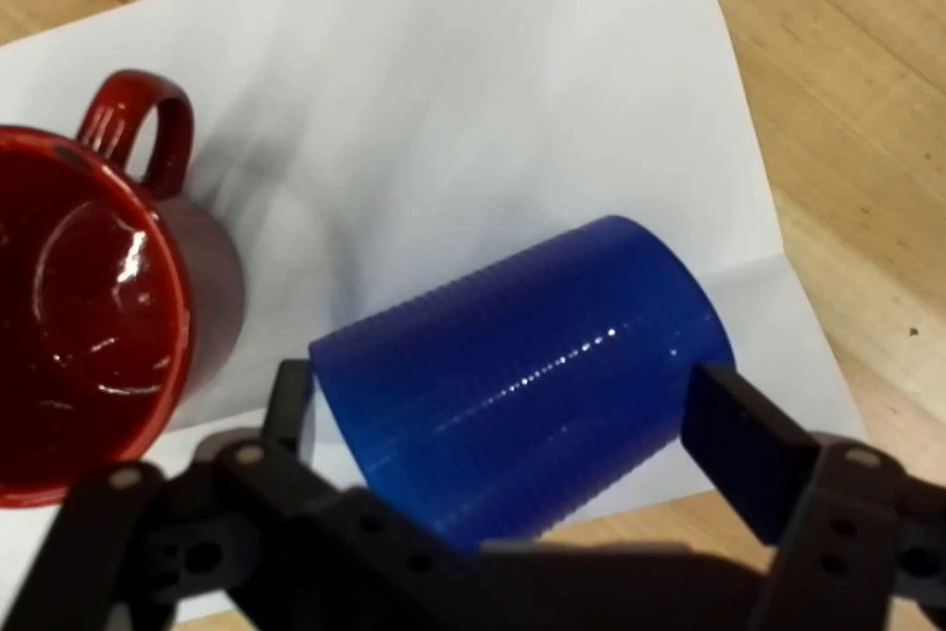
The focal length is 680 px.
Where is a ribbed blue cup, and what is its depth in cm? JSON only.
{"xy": [505, 387], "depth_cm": 15.4}
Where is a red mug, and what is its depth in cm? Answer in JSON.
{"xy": [31, 310], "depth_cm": 23.3}
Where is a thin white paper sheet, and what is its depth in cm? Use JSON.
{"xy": [443, 116], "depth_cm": 23.1}
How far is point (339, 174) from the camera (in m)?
0.23
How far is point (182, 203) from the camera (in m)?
0.21
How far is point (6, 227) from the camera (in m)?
0.21
